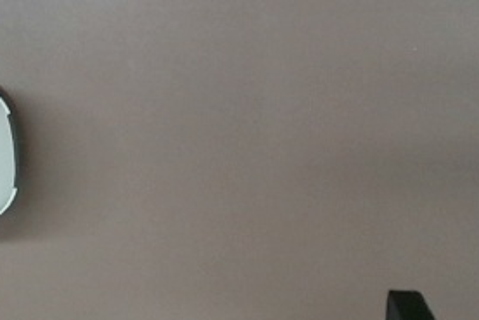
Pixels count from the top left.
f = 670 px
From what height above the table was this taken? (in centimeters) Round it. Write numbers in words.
Sixty-one centimetres
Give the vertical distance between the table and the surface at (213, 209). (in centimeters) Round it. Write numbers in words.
Zero centimetres
